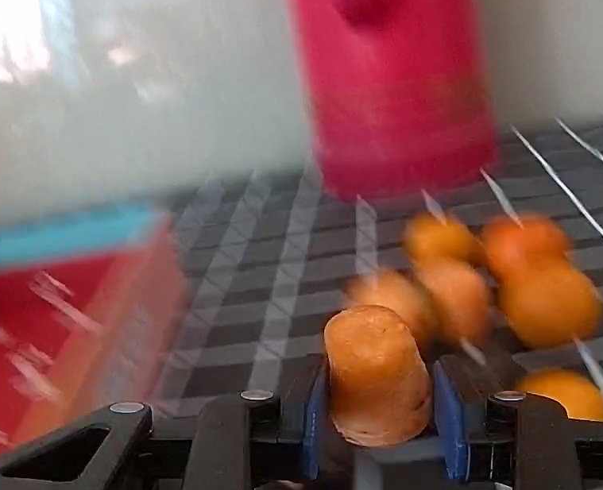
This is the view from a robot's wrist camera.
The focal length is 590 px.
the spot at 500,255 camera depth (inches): 10
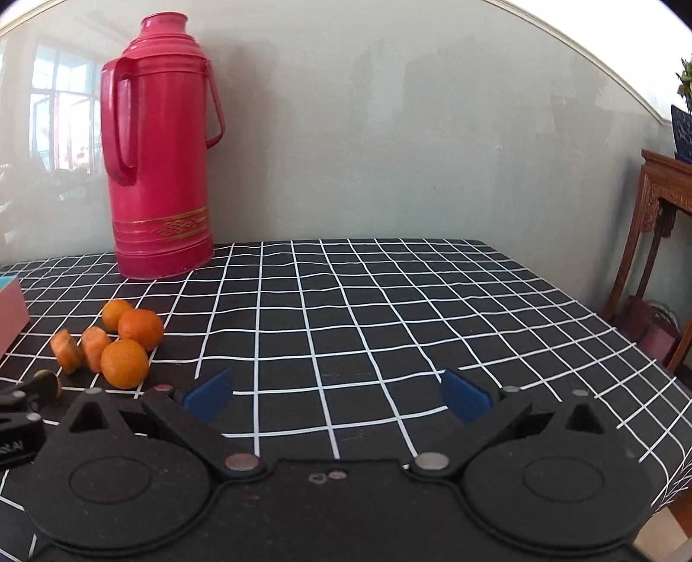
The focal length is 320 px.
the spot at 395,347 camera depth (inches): 11
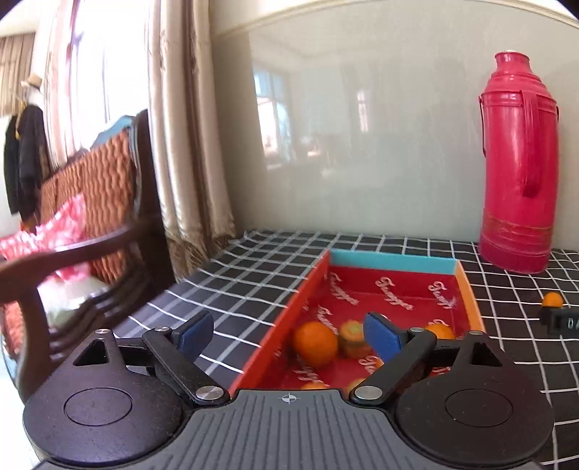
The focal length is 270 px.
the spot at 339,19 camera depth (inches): 16
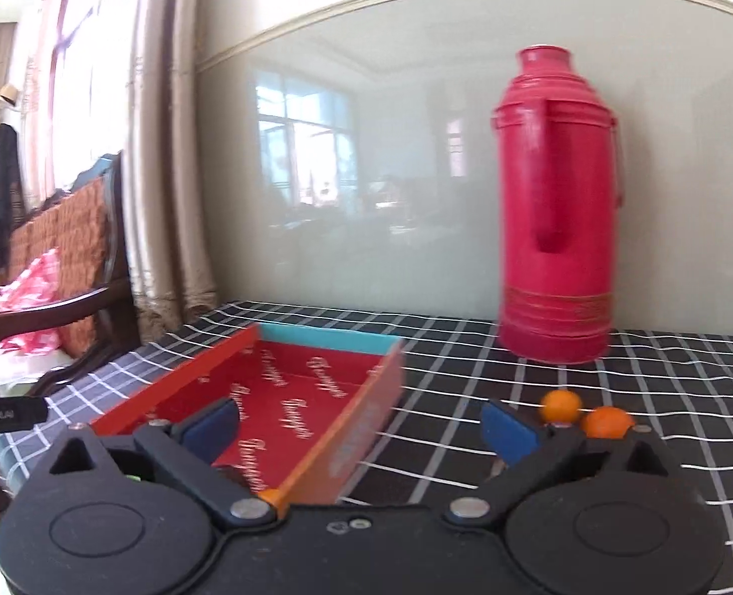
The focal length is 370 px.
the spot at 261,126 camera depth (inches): 25
